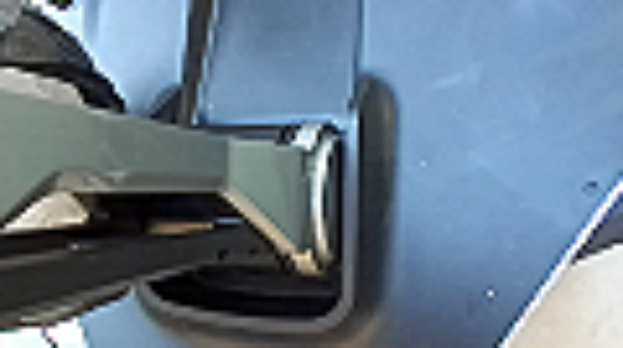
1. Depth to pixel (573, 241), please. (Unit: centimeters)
Maybe 34.9 centimeters.
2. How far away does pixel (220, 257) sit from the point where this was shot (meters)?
I'd estimate 0.279 meters.
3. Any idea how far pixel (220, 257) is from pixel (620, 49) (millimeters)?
It's about 334 millimeters.
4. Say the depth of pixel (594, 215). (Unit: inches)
Roughly 13.7 inches from the viewpoint.
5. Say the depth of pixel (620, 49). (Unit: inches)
14.1 inches or so.
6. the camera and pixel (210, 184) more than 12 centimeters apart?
Yes
